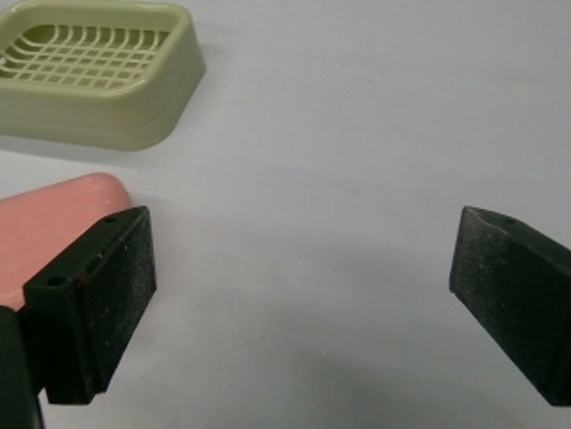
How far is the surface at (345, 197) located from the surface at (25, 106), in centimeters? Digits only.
16.3
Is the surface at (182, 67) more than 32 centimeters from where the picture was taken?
No.
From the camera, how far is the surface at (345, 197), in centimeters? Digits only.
17.4
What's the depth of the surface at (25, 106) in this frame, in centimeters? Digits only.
18.6
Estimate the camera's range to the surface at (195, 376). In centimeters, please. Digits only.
13.4
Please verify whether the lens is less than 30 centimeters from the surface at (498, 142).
Yes.
